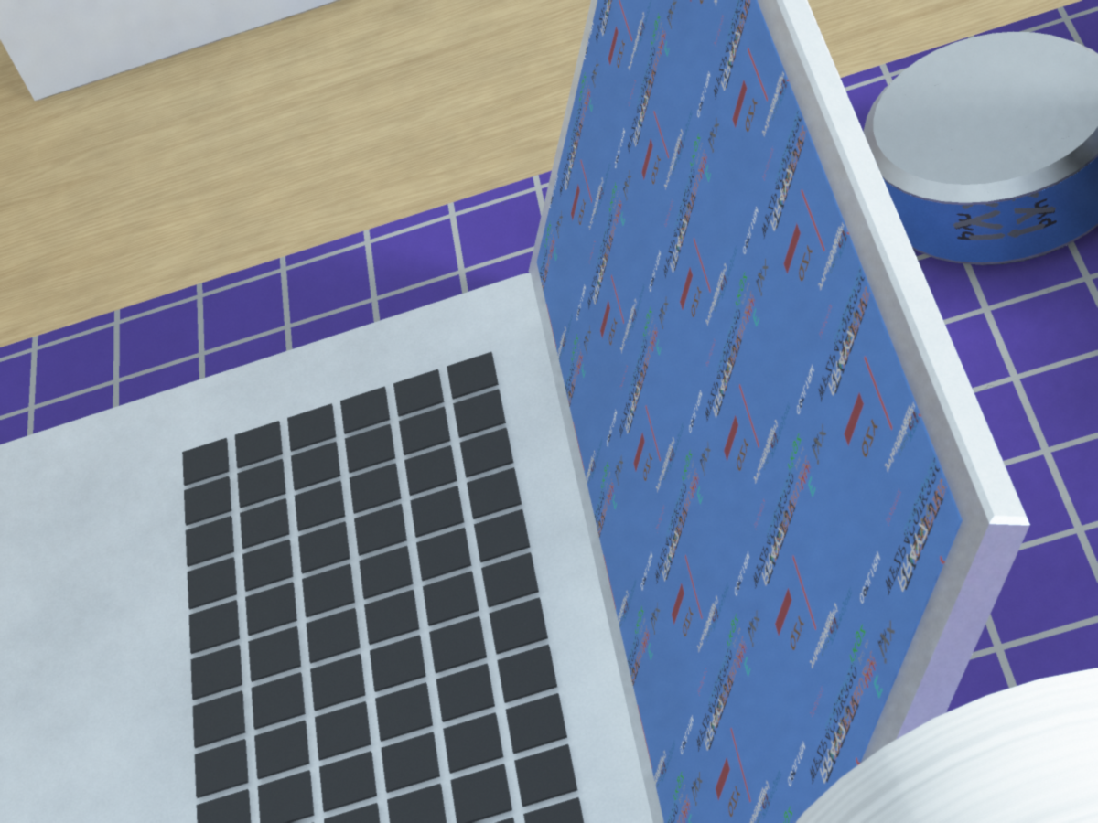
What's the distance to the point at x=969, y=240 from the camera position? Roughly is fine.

~29 inches

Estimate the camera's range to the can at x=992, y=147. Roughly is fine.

~29 inches

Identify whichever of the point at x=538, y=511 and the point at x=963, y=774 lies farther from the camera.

The point at x=538, y=511

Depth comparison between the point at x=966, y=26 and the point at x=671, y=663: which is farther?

The point at x=966, y=26

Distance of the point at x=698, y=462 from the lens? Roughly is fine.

~23 inches

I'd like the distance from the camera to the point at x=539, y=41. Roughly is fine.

~92 inches

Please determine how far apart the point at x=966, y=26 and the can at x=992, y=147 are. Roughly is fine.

~58 inches

